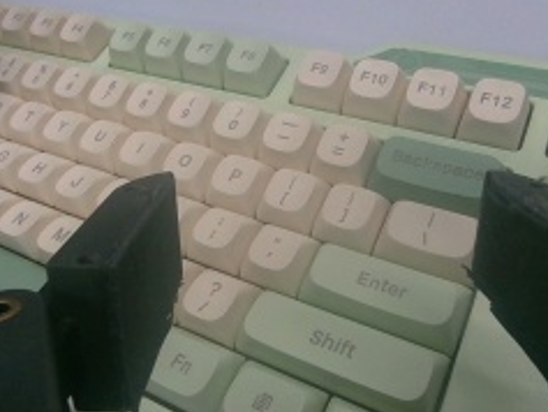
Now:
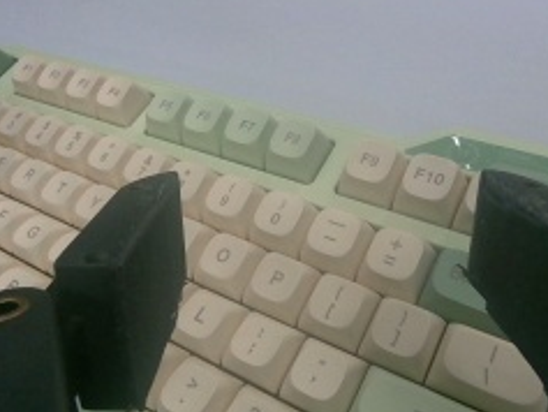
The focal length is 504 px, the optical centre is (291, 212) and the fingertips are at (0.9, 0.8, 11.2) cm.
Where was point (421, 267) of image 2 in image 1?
[367, 155]
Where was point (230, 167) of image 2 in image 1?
[190, 89]
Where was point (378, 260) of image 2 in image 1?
[327, 151]
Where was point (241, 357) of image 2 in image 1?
[203, 241]
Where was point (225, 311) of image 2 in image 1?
[187, 208]
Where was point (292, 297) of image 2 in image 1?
[249, 190]
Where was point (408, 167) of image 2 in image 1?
[354, 71]
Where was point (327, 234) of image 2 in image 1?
[280, 133]
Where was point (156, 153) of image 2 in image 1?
[119, 79]
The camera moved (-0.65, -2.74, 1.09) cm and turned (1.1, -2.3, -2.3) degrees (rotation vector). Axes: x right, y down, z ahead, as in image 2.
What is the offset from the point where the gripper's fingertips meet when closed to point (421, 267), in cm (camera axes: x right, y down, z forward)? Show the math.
In image 1: (367, 155)
Lens distortion: small
With the camera's turn undone = (367, 155) rotated by (-1.1, 2.3, 2.3) degrees = (390, 168)
Disparity in y = 168 − 267 = -99 px
Pixels from centre = 168 − 212 = -44 px
Depth = (focal length × move down − pixels from centre × move ahead) / disparity = (504 × (-2.74) − (-44) × 1.09) / (-99) = (-1380.96 − (-47.96)) / (-99) = -1333 / (-99) = 13.5 cm
Right of the camera = (x − centre x) × depth / focal length = (421 − 291) × 13.5 / 504 = 3.5 cm
Down from the camera = (y − centre y) × depth / focal length = (267 − 212) × 13.5 / 504 = 1.5 cm
Offset = (right, down, depth) − fingertips = (3.5, 1.5, 13.5) − (0.9, 0.8, 11.2) = (2.6, 0.7, 2.3) cm
Would the fingertips close on that exact spot? no
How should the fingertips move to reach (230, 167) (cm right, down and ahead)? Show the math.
In image 1: (190, 89)
Lens distortion: small
With the camera's turn undone = (190, 89) rotated by (-1.1, 2.3, 2.3) degrees = (216, 97)
Disparity in y = 97 − 167 = -70 px
Pixels from centre = 97 − 212 = -115 px
Depth = (focal length × move down − pixels from centre × move ahead) / disparity = (504 × (-2.74) − (-115) × 1.09) / (-70) = (-1380.96 − (-125.35)) / (-70) = -1255.61 / (-70) = 17.9 cm
Right of the camera = (x − centre x) × depth / focal length = (230 − 291) × 17.9 / 504 = -2.2 cm
Down from the camera = (y − centre y) × depth / focal length = (167 − 212) × 17.9 / 504 = -1.6 cm
Offset = (right, down, depth) − fingertips = (-2.2, -1.6, 17.9) − (0.9, 0.8, 11.2) = (-3.1, -2.4, 6.7) cm
Would the fingertips close on that exact spot? no
